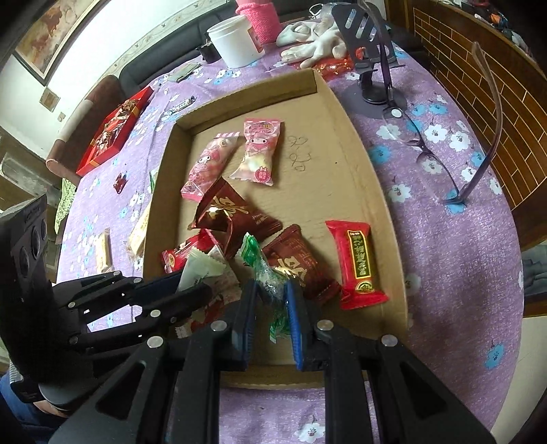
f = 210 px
- the shiny red bar at 358,263–the point at 91,213 distance (mm): 522
- the shiny red bar at 358,263 camera range (mm): 133
- the point at 363,253 z distance from camera (mm): 135
- the point at 351,174–the point at 280,200 distance (mm): 69
- the point at 238,260 depth from viewpoint (mm): 176
